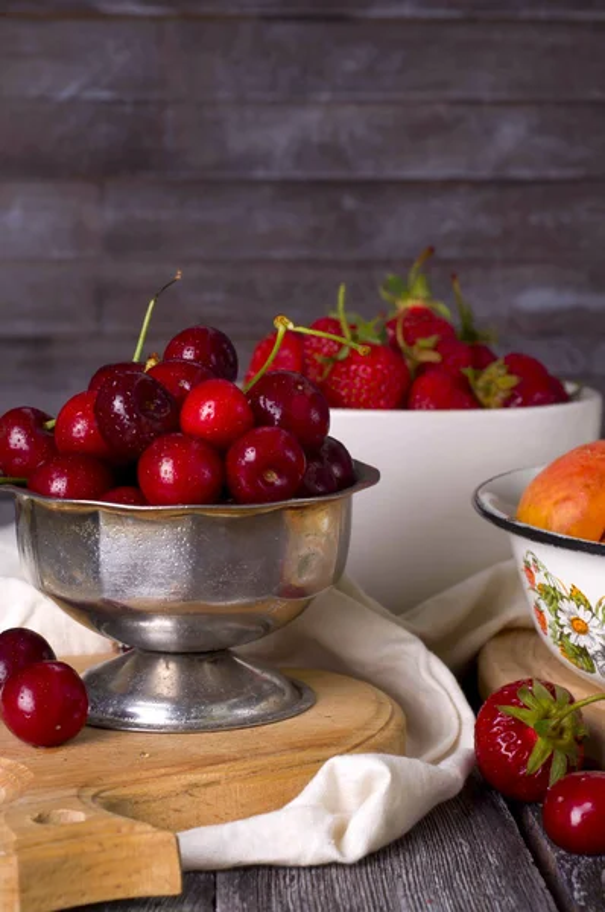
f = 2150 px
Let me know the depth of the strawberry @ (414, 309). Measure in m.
The depth is 0.805 m.

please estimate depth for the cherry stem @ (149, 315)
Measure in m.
The cherry stem @ (149, 315) sits about 0.633 m away.

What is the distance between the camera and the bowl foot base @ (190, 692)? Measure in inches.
It's roughly 24.9 in from the lens.

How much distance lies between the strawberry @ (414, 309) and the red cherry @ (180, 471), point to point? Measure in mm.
approx 234 mm

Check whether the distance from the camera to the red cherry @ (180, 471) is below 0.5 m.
nope

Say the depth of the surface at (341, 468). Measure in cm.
About 63.3 cm from the camera.

